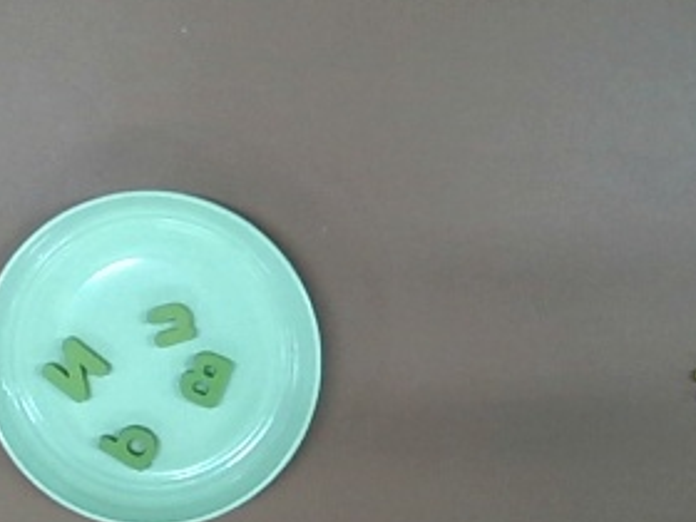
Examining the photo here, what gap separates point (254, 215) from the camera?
0.573m

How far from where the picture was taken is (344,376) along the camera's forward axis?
0.587 meters

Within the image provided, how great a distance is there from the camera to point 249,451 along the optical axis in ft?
1.868

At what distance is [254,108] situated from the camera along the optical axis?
569 millimetres

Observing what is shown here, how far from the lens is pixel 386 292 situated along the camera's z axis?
586mm

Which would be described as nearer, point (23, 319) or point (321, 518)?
point (23, 319)

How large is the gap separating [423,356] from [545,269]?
0.088 m

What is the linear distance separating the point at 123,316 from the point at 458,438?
0.711ft

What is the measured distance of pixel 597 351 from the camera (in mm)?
605

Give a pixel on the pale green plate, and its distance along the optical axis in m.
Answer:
[21,324], 0.549 m

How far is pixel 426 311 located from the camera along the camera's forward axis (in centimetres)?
59.0

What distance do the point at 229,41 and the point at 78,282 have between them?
16.7 cm

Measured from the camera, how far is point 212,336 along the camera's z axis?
22.40 inches

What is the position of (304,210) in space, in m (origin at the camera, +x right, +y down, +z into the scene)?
(-0.027, -0.030, 0.576)

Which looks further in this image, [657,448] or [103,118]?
[657,448]

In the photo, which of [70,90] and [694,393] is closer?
[70,90]

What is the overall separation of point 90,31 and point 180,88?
62mm

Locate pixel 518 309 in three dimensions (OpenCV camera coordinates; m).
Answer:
(0.099, 0.030, 0.597)
